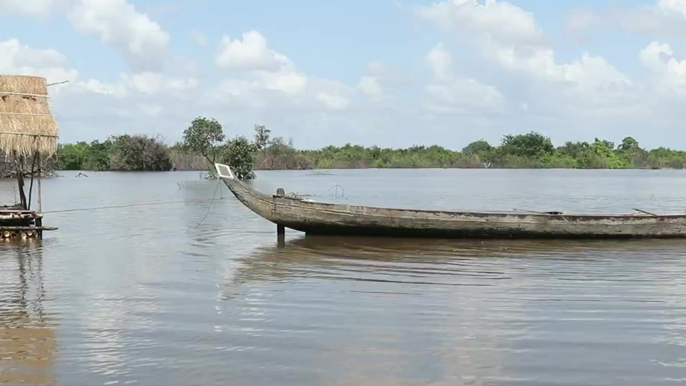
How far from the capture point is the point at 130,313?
6.46 m

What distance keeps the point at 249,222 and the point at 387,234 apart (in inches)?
233

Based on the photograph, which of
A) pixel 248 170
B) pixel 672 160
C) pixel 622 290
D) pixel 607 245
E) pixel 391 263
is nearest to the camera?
pixel 622 290

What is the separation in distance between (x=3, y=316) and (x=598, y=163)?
67257mm

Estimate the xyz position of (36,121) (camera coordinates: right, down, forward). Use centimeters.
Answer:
(-504, -117, 1198)

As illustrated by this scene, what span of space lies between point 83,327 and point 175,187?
3105 centimetres

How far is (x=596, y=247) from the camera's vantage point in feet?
36.2

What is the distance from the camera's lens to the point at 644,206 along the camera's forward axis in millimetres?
22084

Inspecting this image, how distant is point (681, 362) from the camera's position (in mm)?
4876

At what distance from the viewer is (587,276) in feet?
27.6

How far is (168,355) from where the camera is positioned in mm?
5055

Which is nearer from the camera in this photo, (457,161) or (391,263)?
(391,263)

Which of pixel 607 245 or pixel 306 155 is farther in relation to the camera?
pixel 306 155

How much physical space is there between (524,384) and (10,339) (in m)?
3.78

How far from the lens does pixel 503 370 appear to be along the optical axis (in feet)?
15.4

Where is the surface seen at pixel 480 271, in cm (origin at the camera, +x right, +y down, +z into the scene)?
(162, 93, 883)

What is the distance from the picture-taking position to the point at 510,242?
1164 cm

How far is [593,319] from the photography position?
6097mm

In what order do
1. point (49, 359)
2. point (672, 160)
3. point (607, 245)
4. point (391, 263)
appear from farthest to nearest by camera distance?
point (672, 160) → point (607, 245) → point (391, 263) → point (49, 359)

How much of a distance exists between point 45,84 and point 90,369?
29.0 ft

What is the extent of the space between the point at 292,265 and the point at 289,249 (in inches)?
71.8

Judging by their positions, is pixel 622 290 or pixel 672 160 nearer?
pixel 622 290

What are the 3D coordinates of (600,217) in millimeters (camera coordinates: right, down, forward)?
(3978, 387, 11689)
